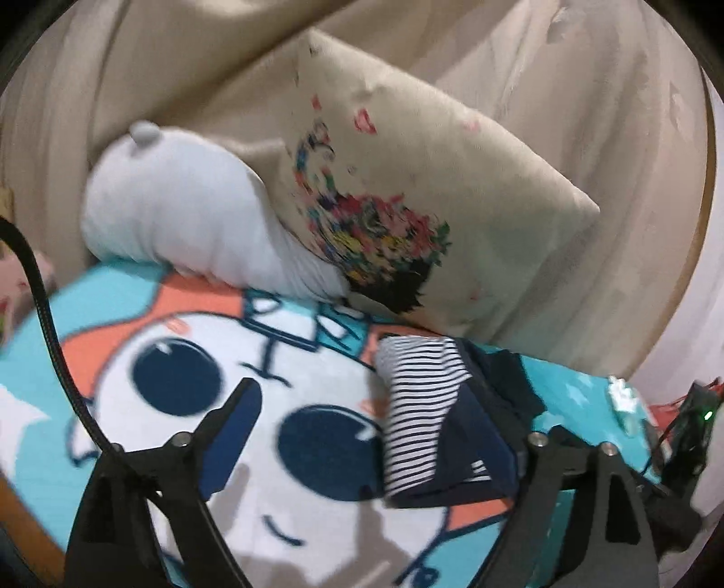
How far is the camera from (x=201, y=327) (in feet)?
0.893

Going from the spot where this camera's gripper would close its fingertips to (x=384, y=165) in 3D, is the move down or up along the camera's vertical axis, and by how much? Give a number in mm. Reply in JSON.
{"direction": "up", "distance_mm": 161}

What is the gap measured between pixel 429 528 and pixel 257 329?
0.859ft

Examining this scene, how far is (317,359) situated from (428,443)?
144mm

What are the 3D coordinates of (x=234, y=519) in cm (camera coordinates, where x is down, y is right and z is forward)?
(14.5, -8.4, 13.0)

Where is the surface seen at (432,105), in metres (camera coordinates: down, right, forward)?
(-0.180, 0.066, 0.200)

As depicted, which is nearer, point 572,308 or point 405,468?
point 405,468

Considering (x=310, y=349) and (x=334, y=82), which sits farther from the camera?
(x=310, y=349)

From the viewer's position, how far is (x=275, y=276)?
0.329 metres

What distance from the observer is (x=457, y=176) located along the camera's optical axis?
223 mm

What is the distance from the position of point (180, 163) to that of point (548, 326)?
0.582m

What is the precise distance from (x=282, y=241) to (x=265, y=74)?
0.269 m

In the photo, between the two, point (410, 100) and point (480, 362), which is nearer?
point (410, 100)

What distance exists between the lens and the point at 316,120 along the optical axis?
0.741 feet

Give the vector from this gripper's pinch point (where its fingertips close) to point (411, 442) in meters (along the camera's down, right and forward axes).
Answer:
(0.071, 0.039, 0.062)

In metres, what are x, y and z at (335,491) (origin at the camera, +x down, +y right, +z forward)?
(0.140, -0.018, 0.172)

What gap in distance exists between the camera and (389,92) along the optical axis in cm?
19.8

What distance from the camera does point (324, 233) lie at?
300 millimetres

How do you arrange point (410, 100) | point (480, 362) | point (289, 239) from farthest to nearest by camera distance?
point (289, 239) > point (480, 362) > point (410, 100)

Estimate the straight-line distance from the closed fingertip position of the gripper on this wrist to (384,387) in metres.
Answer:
0.158

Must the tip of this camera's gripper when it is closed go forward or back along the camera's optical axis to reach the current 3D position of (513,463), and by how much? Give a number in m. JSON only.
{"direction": "back", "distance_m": 0.067}

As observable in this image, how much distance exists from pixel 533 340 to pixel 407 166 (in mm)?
364

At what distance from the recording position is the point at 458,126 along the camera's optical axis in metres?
0.203

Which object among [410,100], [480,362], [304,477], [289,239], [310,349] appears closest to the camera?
[304,477]

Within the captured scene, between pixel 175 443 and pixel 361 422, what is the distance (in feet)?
0.631

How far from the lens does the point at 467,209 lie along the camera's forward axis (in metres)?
0.238

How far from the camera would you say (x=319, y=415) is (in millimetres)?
230
